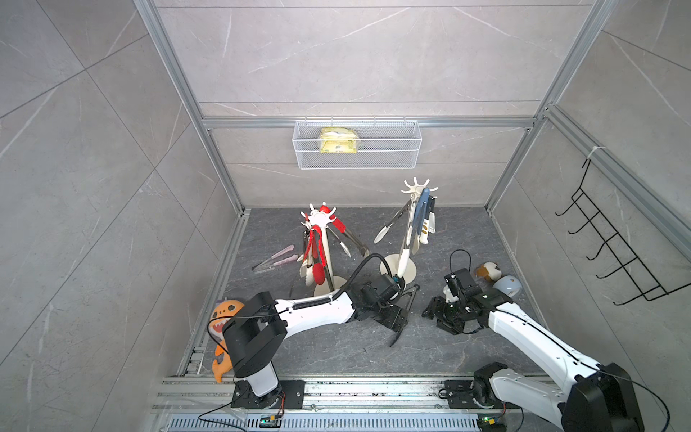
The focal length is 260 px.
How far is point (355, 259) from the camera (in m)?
1.054
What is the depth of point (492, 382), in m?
0.628
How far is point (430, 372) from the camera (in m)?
0.793
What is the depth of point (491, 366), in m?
0.685
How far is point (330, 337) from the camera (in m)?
0.860
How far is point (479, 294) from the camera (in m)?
0.616
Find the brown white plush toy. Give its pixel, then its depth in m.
(490, 270), 0.990 m
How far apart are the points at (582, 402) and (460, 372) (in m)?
0.437
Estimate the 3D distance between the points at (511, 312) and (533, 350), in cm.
7.3
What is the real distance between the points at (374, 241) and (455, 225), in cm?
49.9
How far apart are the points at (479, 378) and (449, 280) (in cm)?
25.7
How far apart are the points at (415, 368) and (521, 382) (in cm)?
30.2
